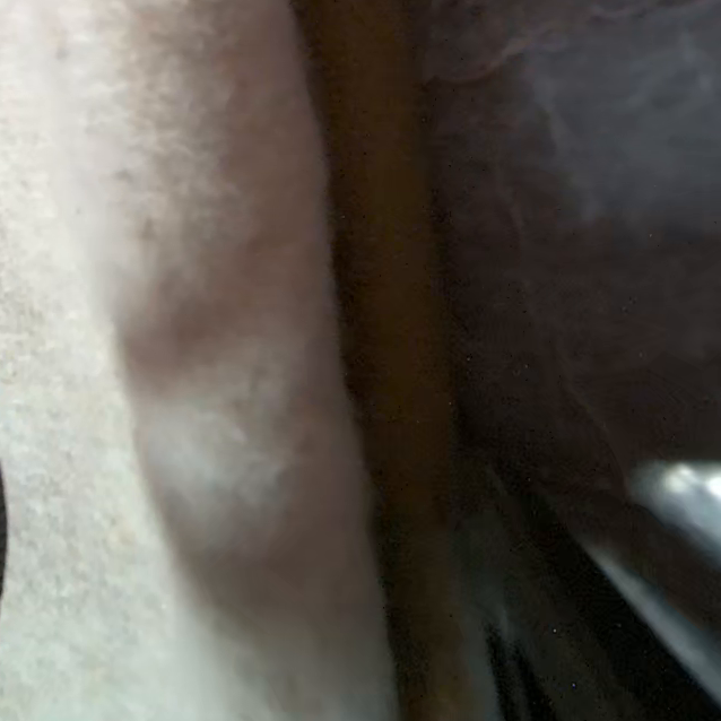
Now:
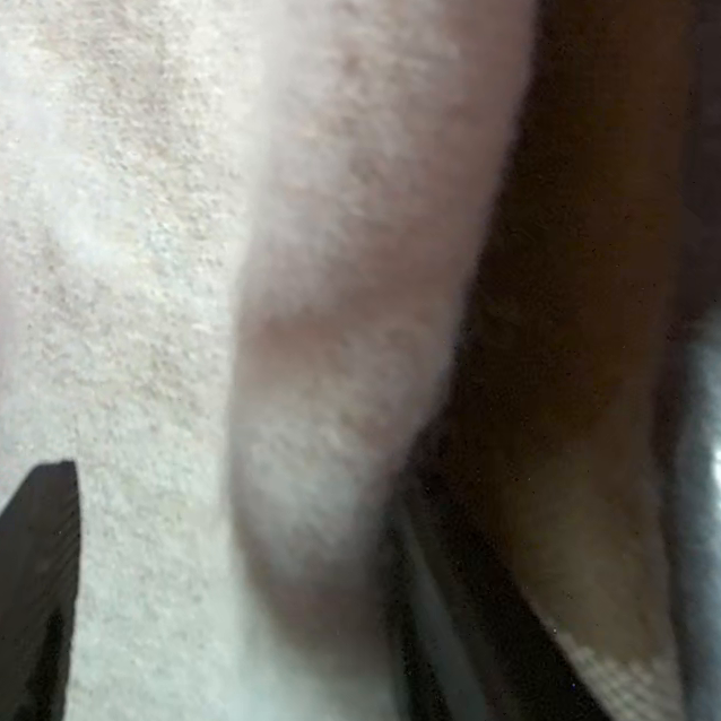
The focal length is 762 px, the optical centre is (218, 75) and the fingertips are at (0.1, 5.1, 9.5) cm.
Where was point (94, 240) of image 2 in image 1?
out of view
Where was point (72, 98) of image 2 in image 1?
out of view
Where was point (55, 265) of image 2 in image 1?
out of view
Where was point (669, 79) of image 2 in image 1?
[399, 190]
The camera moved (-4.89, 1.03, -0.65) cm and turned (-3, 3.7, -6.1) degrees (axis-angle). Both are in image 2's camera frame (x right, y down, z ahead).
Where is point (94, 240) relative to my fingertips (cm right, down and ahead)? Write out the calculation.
In image 1: out of view, so can't triangulate
Estimated depth ≈ 16.7 cm
Right of the camera ≈ -2.7 cm
Down from the camera ≈ 3.4 cm
From the fingertips = (right, down, depth) − fingertips = (-2.7, 3.4, 16.7) − (0.1, 5.1, 9.5) = (-2.8, -1.7, 7.2) cm
Is that point where the fingertips would close? no
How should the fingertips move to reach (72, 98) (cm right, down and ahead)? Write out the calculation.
In image 1: out of view, so can't triangulate
Estimated depth ≈ 16.2 cm
Right of the camera = (x − centre x) × depth / focal length = (72 − 218) × 16.2 / 762 = -3.1 cm
Down from the camera = (y − centre y) × depth / focal length = (98 − 75) × 16.2 / 762 = 0.5 cm
From the fingertips = (right, down, depth) − fingertips = (-3.1, 0.5, 16.2) − (0.1, 5.1, 9.5) = (-3.2, -4.6, 6.7) cm
Is that point where the fingertips would close? no
